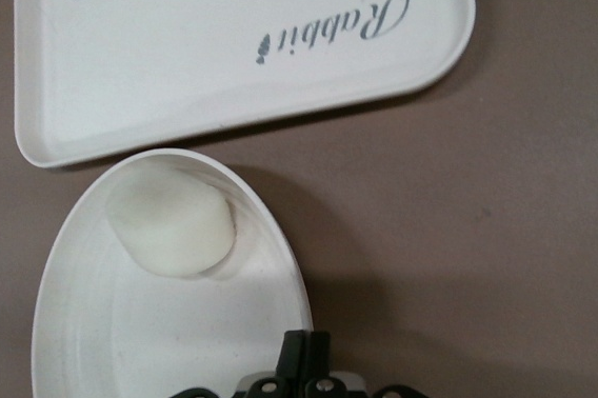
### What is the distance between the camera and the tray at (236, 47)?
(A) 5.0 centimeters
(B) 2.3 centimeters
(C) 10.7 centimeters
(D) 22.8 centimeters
(D) 22.8 centimeters

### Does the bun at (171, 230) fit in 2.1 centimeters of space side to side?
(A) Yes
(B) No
(B) No

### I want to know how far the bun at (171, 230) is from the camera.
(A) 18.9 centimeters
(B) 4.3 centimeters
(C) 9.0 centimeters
(A) 18.9 centimeters

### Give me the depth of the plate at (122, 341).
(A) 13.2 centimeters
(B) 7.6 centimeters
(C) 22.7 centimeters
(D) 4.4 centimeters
(C) 22.7 centimeters

